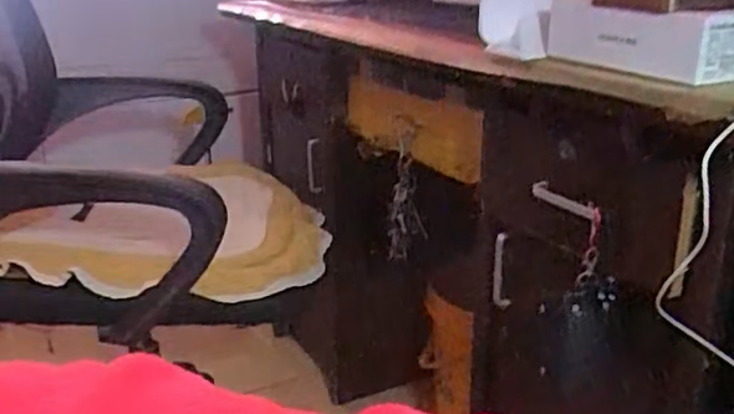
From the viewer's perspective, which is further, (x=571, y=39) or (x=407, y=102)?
(x=407, y=102)

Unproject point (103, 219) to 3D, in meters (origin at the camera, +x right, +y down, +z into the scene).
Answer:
(-0.385, 0.018, 1.062)

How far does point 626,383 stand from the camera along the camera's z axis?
0.740 metres

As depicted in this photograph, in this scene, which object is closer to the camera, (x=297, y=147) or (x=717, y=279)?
(x=717, y=279)

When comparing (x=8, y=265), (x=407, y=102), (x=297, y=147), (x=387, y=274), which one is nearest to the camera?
(x=8, y=265)

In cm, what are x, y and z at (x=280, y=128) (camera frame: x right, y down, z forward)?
(-19.9, -18.0, 168.0)

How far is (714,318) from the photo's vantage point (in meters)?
0.633

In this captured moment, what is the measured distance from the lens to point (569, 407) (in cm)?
76.9

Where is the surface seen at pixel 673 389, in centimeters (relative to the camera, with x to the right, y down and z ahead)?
(29.4, 17.6, 71.5)

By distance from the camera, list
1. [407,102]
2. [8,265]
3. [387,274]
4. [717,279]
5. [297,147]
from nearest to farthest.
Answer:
[717,279] → [8,265] → [407,102] → [387,274] → [297,147]

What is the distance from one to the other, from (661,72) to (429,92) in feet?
1.513

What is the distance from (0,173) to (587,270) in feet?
2.093

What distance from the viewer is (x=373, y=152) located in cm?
124.4

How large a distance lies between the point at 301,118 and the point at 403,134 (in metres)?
0.485

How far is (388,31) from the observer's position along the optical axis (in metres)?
0.997

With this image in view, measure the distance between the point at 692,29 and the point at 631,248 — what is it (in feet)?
0.729

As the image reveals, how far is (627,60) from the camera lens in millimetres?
647

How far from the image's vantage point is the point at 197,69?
1.911 metres

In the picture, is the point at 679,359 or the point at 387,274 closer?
the point at 679,359

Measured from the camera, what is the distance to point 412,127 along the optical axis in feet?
3.707

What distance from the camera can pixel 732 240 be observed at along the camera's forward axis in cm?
60.9

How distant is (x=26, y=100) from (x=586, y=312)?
1.097 m

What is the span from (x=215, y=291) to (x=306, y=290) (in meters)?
0.130
